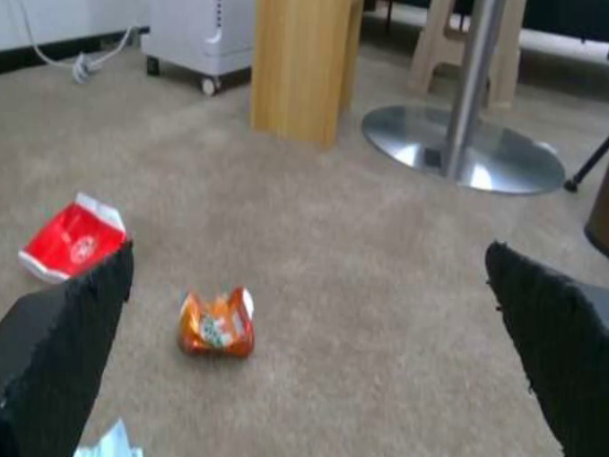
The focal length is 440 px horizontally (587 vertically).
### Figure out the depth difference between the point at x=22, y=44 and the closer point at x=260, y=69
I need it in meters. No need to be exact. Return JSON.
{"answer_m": 0.2}

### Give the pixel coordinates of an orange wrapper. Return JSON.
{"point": [217, 323]}

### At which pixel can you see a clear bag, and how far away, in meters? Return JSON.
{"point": null, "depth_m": null}

